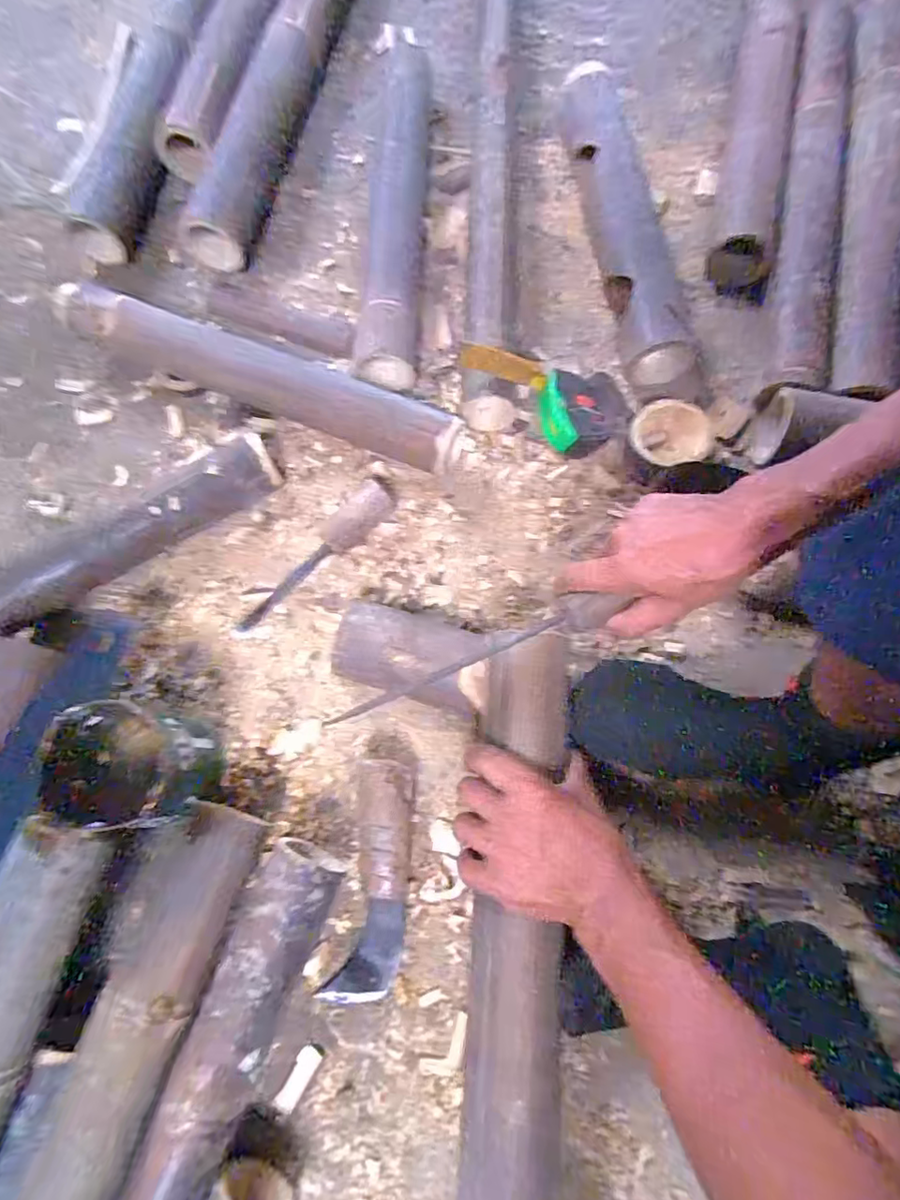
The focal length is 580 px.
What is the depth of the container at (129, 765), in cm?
49.9
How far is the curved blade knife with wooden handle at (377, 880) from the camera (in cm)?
49.6
